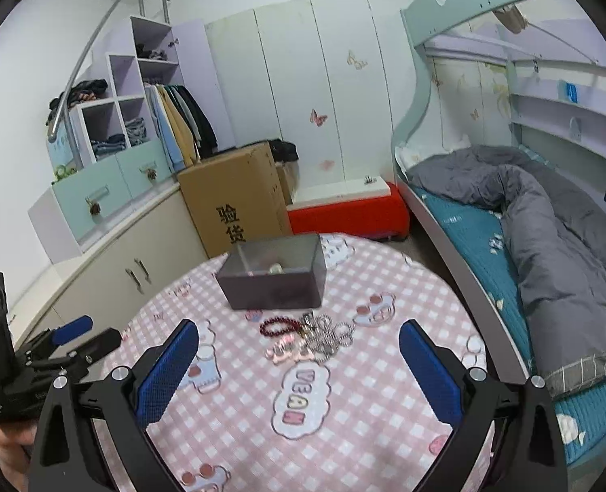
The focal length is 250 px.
Question: Which sits further from the lens, point (x=141, y=99) or point (x=441, y=290)?
Answer: Point (x=141, y=99)

Question: i need the depth for point (x=253, y=299)
[cm]
Answer: 34.7 cm

Question: Depth of point (x=178, y=128) from the viewer? [cm]
Answer: 118.3 cm

Question: How far is it from point (x=158, y=169) over to point (x=178, y=128)? [cm]
Answer: 28.0 cm

Question: Quick one: point (x=117, y=212) nearer the lens than point (x=298, y=427)? Write 1 for yes and 0 for no.
Answer: 0

